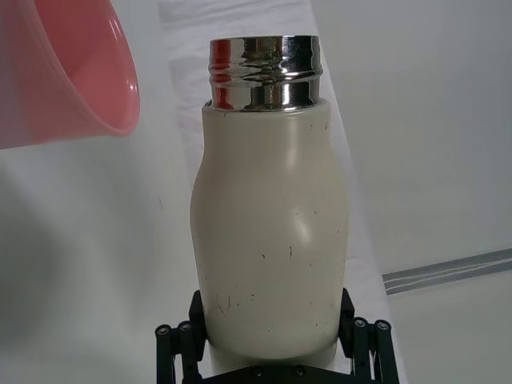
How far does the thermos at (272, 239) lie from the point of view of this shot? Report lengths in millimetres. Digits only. 117
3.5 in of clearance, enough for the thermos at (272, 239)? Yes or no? yes
